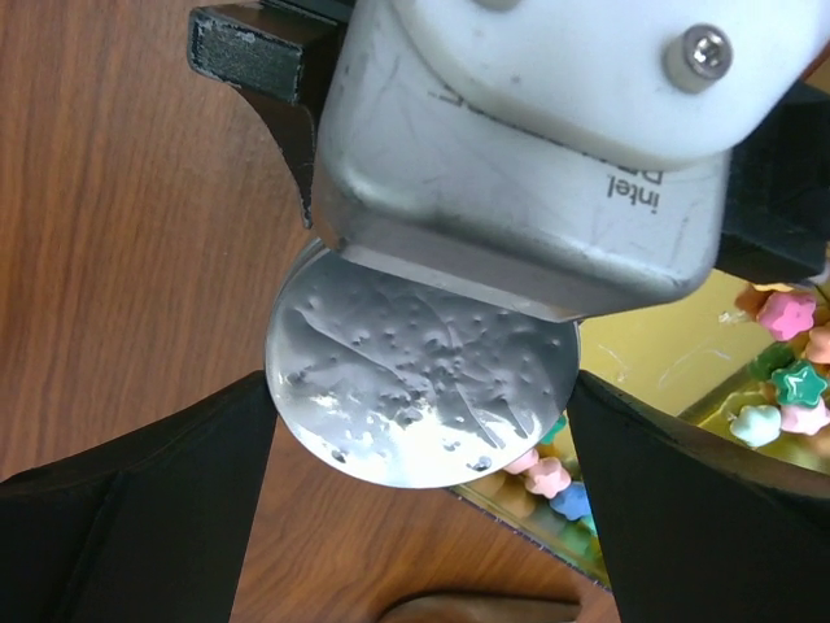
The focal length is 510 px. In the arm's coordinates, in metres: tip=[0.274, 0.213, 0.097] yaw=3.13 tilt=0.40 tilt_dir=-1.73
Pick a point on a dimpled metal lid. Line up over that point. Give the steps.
Dimpled metal lid: at (416, 386)
Spot straight below the gripper: (420, 380)
Offset right in the picture: about -0.001 m
Offset up in the picture: about 0.005 m
Picture right, in the arm's axes = (cos(yaw), sin(yaw)) = (cos(3.13), sin(3.13)) = (-1.000, 0.012)
Picture up, in the arm's axes = (-sin(yaw), cos(yaw)) = (-0.012, -1.000)
Move = offset right * picture right + offset up * picture up = -0.001 * (-1.000, 0.012) + 0.005 * (-0.012, -1.000) = (0.001, -0.005) m
Target = tip + move = (0.274, 0.213) + (0.001, -0.005) = (0.275, 0.208) m
Length of the move = sqrt(0.001^2 + (-0.005)^2) = 0.005 m
Lined up already (within 0.02 m)? 0.005 < 0.02, so yes
